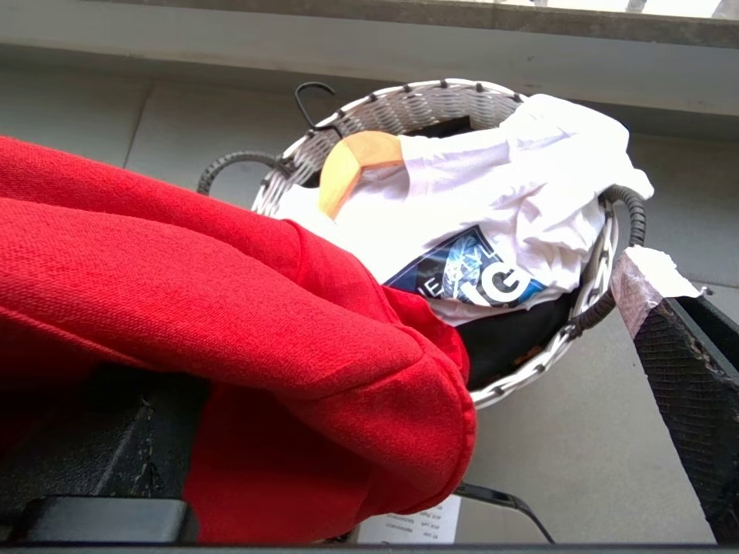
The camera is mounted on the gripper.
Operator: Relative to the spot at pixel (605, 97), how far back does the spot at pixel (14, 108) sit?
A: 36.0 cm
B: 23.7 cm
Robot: A
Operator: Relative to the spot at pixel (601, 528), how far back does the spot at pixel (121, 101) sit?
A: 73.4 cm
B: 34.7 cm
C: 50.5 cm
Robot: B
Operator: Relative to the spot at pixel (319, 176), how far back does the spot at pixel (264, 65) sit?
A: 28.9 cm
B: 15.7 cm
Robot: A
